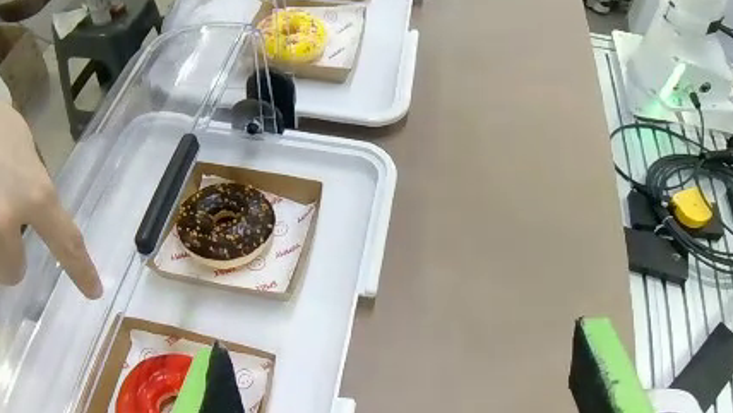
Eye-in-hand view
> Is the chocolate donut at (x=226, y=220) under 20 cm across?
yes
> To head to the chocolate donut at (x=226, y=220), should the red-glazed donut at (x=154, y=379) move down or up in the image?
up
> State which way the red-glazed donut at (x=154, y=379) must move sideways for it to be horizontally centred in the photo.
right
